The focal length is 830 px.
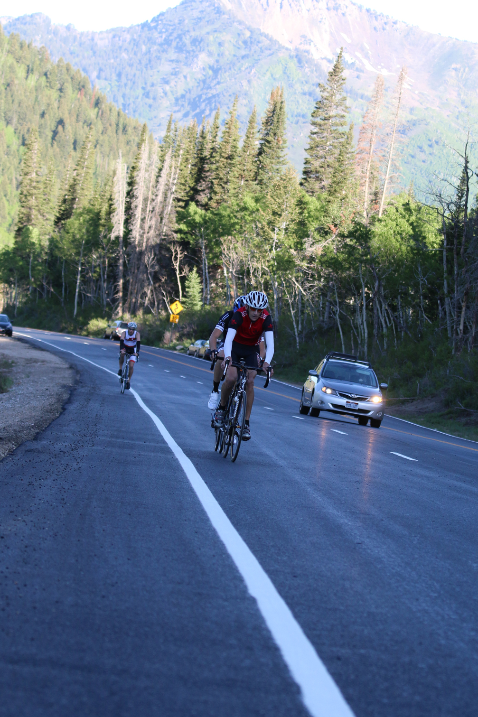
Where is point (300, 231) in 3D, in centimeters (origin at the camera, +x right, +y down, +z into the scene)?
(368, -757, 4930)

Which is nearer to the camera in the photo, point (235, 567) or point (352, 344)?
point (235, 567)

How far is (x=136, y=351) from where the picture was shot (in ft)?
73.5

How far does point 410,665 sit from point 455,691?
30cm

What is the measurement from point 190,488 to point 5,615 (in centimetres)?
420

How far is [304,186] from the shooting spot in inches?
2787

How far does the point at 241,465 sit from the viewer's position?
10309mm

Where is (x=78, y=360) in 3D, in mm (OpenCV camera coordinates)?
(-7615, 92, 39121)

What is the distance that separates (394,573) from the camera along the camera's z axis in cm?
553

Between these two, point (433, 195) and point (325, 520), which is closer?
point (325, 520)

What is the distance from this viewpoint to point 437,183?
38506mm

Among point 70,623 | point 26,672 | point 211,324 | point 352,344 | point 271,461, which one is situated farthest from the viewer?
point 211,324

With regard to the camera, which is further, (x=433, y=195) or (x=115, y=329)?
(x=115, y=329)

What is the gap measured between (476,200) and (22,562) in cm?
3407

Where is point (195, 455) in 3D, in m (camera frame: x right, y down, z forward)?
(-0.57, 1.28, 10.87)

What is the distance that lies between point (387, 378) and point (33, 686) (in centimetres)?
3327

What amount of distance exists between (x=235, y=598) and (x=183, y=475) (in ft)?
14.5

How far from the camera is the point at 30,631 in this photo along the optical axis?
12.7 feet

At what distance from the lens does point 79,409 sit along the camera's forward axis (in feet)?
53.8

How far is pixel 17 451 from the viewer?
399 inches

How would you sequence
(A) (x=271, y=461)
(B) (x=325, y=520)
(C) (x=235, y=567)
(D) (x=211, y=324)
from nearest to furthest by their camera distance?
1. (C) (x=235, y=567)
2. (B) (x=325, y=520)
3. (A) (x=271, y=461)
4. (D) (x=211, y=324)

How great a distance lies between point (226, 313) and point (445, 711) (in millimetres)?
8041

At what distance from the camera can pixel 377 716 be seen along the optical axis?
3.25 metres
